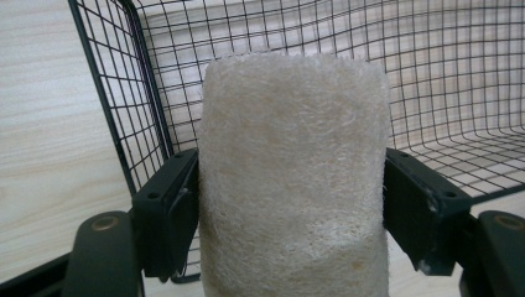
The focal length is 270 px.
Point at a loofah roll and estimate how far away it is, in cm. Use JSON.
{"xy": [296, 123], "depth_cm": 6.7}
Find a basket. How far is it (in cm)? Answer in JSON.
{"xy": [445, 46], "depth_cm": 21.8}
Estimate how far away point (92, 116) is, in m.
0.179
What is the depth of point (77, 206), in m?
0.186
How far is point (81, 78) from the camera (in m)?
0.173
